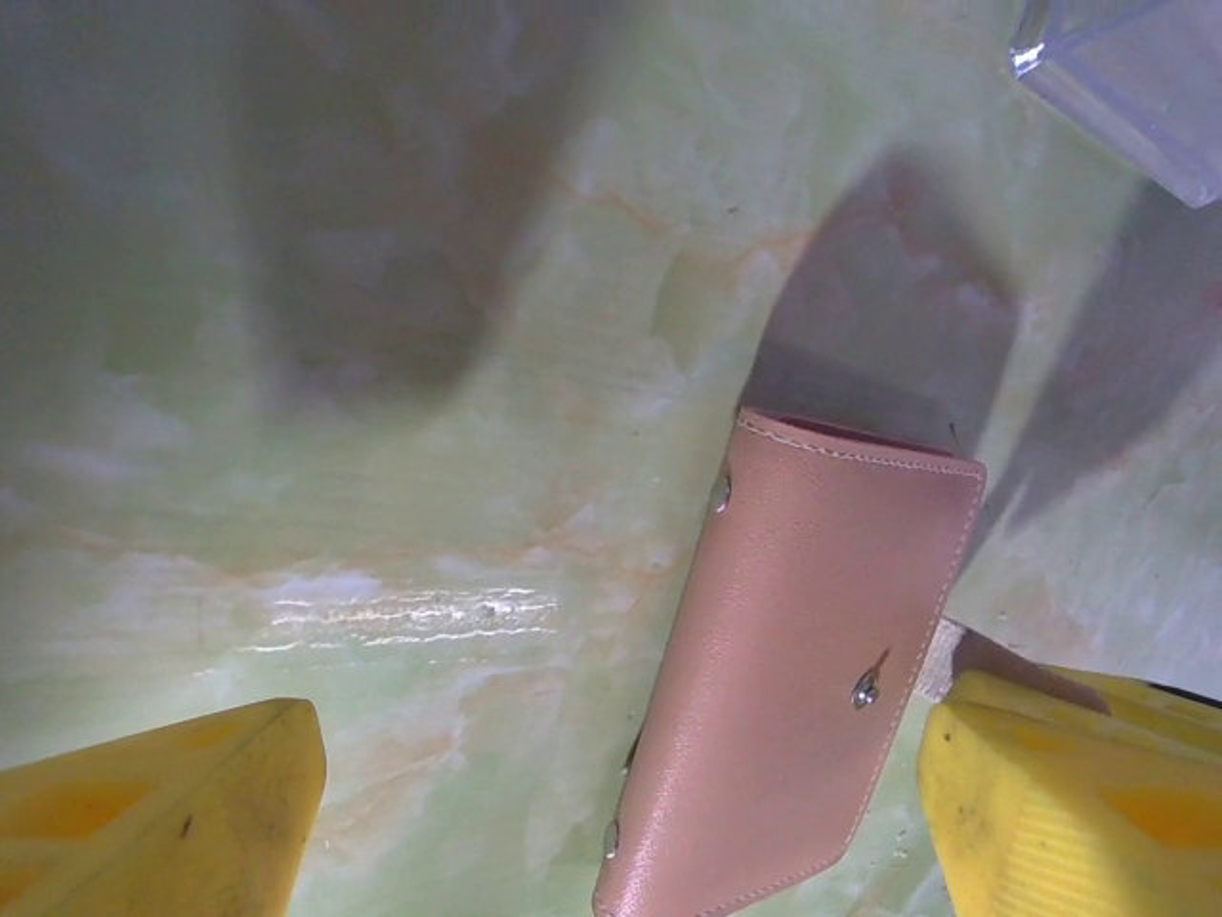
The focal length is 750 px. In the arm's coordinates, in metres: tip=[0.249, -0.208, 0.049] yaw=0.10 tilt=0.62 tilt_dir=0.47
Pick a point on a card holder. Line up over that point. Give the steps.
Card holder: at (793, 652)
Spot straight below the gripper: (495, 578)
Offset right in the image: about 0.052 m
Offset up in the image: about -0.020 m
Image right, in the arm's axes = (cos(yaw), sin(yaw)) = (cos(0.10), sin(0.10)) = (0.995, 0.100)
Image up, in the arm's axes = (-sin(yaw), cos(yaw)) = (-0.100, 0.995)
Move = offset right * image right + offset up * image up = 0.052 * (0.995, 0.100) + (-0.020) * (-0.100, 0.995) = (0.054, -0.015) m
Goal = tip + move = (0.249, -0.208) + (0.054, -0.015) = (0.303, -0.223) m
Length of the move = sqrt(0.054^2 + (-0.015)^2) = 0.056 m
Lined up to begin with (within 0.02 m)? 0.056 >= 0.02, so no
